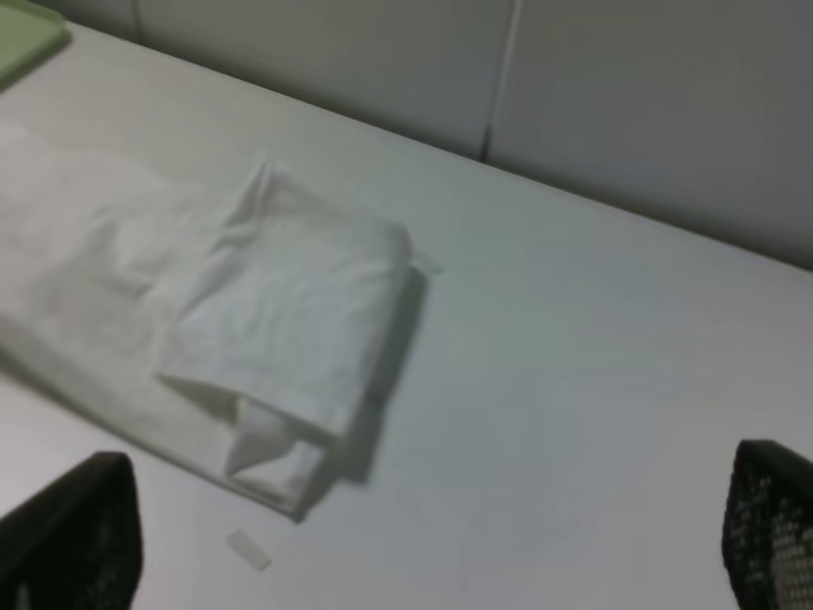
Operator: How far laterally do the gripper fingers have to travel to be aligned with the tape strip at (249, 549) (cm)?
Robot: Left: 8.8 centimeters
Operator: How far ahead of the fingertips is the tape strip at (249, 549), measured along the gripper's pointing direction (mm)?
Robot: 240 millimeters
